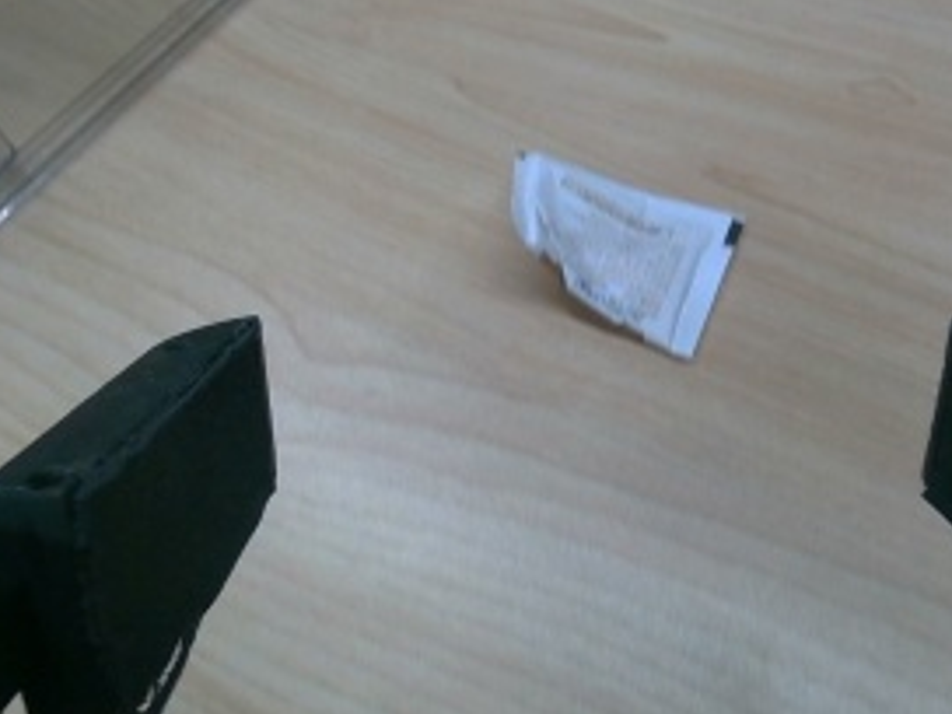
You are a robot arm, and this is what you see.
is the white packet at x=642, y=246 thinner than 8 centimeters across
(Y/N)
Y.
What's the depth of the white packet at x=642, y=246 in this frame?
~8.3 inches.
